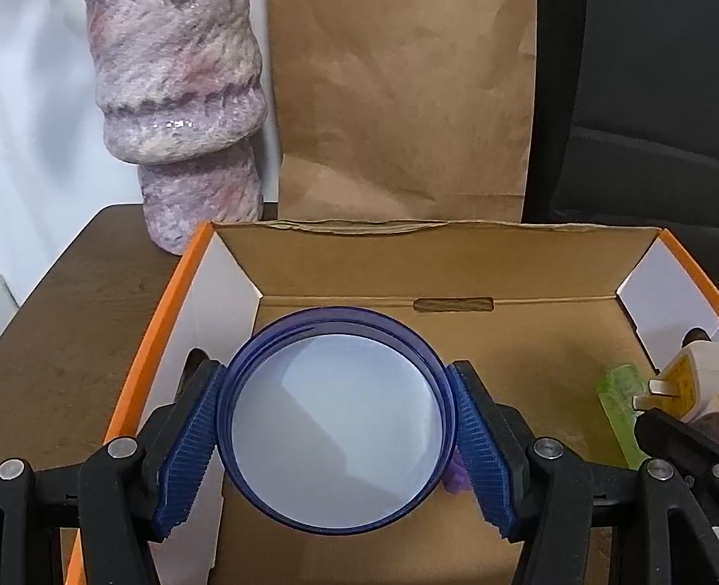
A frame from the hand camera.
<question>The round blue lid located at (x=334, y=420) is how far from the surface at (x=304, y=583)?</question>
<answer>Approximately 3.9 inches.</answer>
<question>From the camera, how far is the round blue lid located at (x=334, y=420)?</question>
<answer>Roughly 4.6 inches from the viewpoint.</answer>
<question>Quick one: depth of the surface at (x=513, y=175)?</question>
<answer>Roughly 11.5 inches.</answer>
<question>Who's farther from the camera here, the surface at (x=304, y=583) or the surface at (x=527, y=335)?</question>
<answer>The surface at (x=527, y=335) sits farther back.</answer>
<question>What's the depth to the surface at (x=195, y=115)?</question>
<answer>I'd say 9.2 inches.</answer>
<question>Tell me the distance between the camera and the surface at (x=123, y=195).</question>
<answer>Somewhere near 15.9 inches.</answer>
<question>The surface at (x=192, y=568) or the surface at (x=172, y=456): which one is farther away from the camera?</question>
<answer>It would be the surface at (x=192, y=568).</answer>
